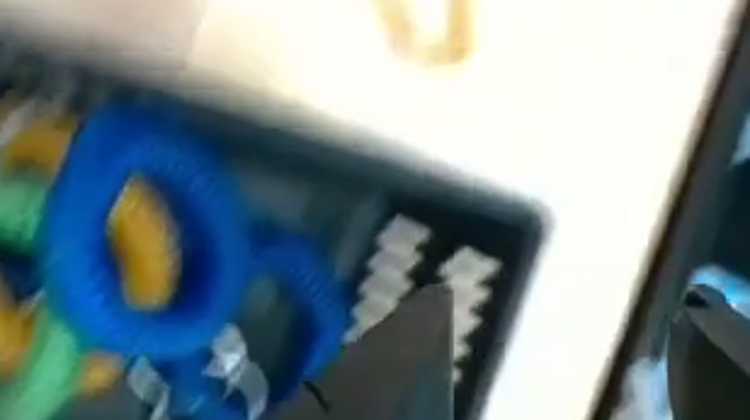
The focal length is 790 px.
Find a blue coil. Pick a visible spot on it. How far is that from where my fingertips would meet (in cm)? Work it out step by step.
Where the fingertips would meet: at (552, 323), depth ≈ 11.0 cm
Blue coil: at (125, 144), depth ≈ 13.2 cm
Ahead = object depth − fingertip depth = 13.2 − 11.0 = 2.2 cm
Right of the fingertips ≈ -7.0 cm
Down from the fingertips ≈ -2.6 cm
Straight-line distance = √(ahead² + right² + down²) = √(2.2² + (-7.0)² + (-2.6)²) = 7.8 cm
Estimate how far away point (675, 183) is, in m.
0.283
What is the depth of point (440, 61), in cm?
20.6
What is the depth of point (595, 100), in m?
0.246
